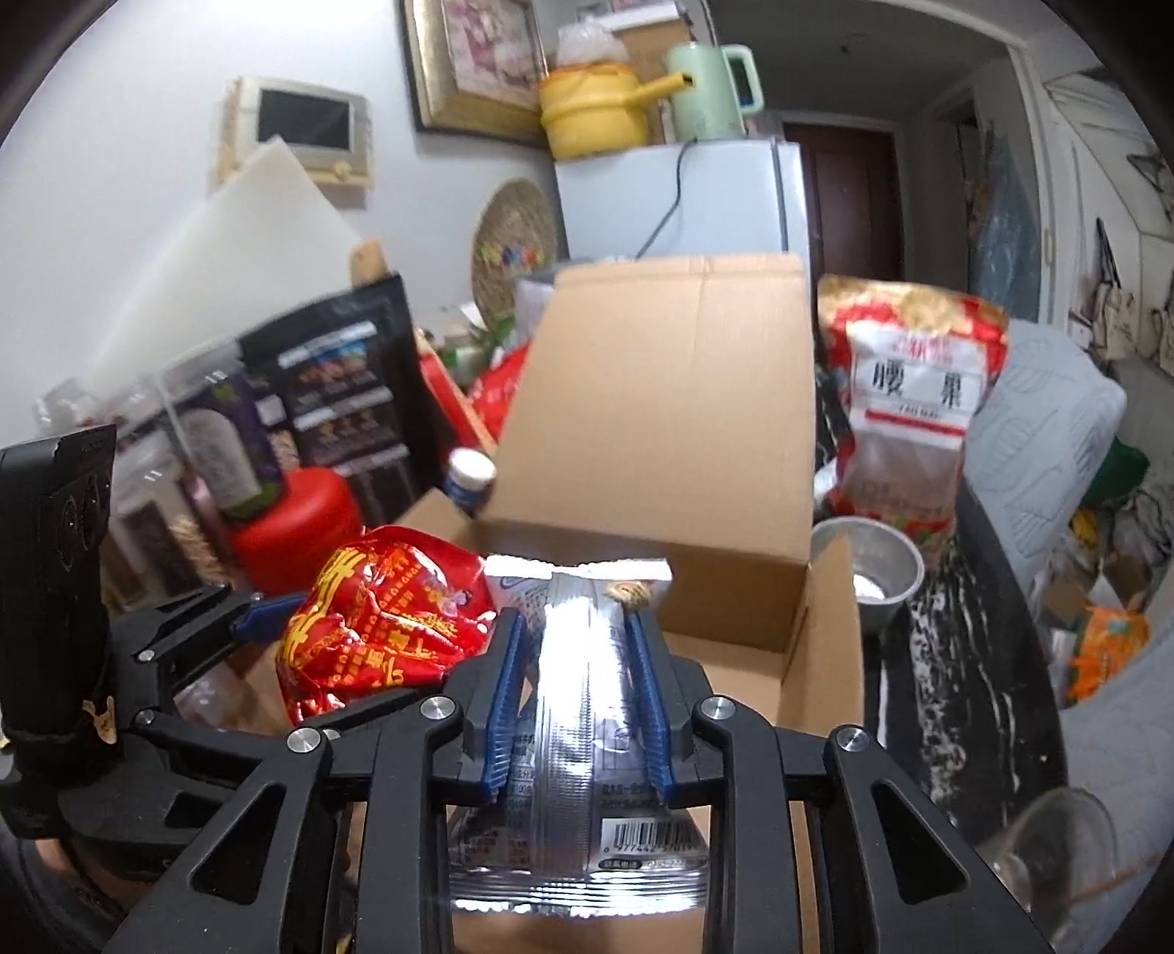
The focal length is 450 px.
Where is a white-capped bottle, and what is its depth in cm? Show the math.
Position in the image: (470, 478)
Endpoints: (460, 510), (477, 451)
Span in the image = sqrt((477 - 460)**2 + (510 - 451)**2) = 61 px
Physical span ~ 4.5 cm
Distance from the camera = focal length * physical span / span in the image = 450 * 4.5 / 61 = 33.2 cm
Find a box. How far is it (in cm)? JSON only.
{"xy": [661, 412], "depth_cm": 30.4}
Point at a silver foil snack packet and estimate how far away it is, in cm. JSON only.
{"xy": [580, 734], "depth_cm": 8.6}
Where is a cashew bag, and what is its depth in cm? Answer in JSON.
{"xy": [910, 412], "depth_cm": 26.9}
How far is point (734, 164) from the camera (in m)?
0.647
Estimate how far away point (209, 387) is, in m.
0.195
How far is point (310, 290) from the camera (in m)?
0.413
